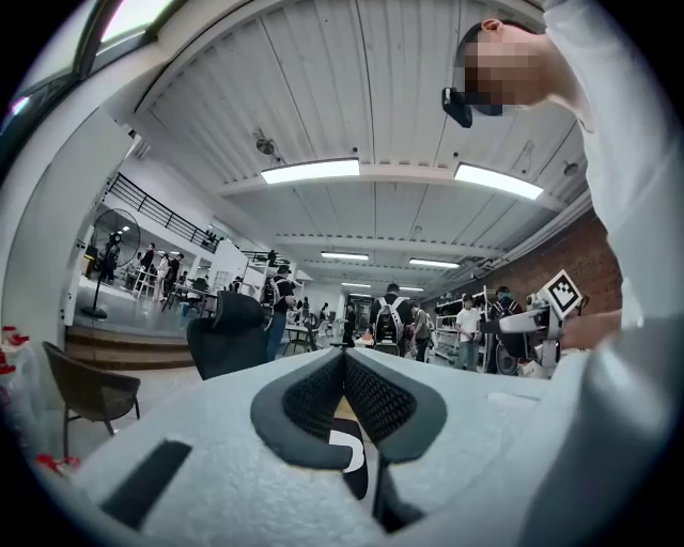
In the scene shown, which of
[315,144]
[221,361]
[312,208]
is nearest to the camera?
[221,361]

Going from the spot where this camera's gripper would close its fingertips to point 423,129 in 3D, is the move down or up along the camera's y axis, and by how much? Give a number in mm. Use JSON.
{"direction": "up", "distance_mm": 1441}

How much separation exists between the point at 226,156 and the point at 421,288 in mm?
6015

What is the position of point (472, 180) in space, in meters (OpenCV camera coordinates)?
(1.334, -0.913, 1.246)

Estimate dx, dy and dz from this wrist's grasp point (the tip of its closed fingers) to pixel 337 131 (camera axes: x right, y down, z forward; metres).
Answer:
(-0.056, -1.508, 1.287)

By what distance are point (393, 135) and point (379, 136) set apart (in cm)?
14.4

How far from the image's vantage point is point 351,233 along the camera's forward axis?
3420 millimetres

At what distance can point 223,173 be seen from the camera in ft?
6.624

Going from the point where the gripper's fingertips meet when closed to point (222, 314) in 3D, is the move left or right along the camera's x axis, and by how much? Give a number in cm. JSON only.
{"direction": "left", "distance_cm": 46.2}

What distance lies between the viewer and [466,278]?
4146 millimetres

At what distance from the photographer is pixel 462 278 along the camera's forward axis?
4.269m

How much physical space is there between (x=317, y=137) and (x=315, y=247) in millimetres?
2957

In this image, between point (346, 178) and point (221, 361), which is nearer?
point (221, 361)

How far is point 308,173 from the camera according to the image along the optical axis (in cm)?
158.6

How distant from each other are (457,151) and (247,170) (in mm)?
2761

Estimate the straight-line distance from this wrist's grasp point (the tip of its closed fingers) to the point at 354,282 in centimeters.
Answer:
529.5

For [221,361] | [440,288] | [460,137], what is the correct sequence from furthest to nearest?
[440,288], [460,137], [221,361]

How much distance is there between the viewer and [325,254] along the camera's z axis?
399.6cm

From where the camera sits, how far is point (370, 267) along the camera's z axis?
16.407 ft

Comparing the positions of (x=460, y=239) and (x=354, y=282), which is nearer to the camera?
(x=460, y=239)

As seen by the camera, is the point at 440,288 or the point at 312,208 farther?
the point at 440,288

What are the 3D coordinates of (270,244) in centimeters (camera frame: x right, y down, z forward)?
(-184.3, -66.4, 397.7)

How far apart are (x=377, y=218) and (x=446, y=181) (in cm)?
137.0

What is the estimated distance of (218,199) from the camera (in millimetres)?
2286

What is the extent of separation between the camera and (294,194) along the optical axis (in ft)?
8.059

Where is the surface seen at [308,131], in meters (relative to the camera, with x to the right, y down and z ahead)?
(-0.362, -1.497, 1.418)

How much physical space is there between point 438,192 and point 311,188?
1.855 metres
